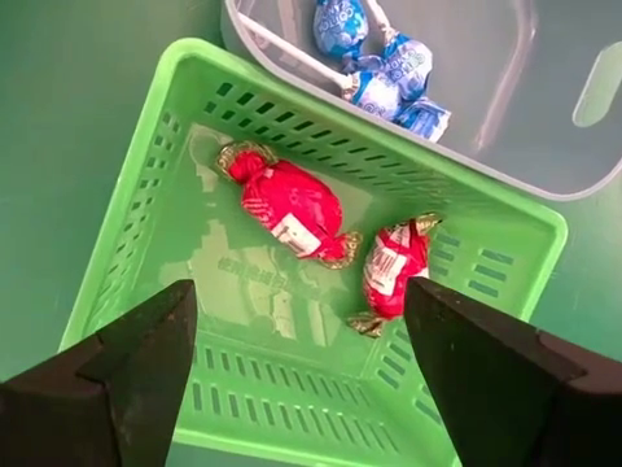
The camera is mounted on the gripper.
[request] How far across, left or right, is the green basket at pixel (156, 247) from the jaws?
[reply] Something like 0.052 metres to the left.
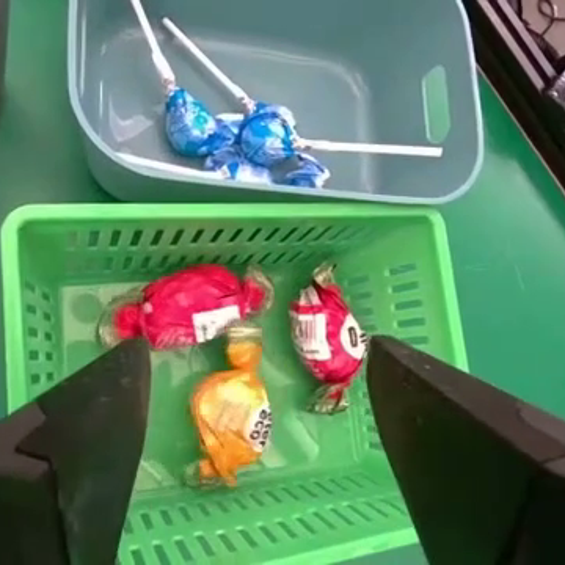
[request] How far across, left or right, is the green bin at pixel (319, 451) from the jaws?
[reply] Something like 0.035 metres to the right.
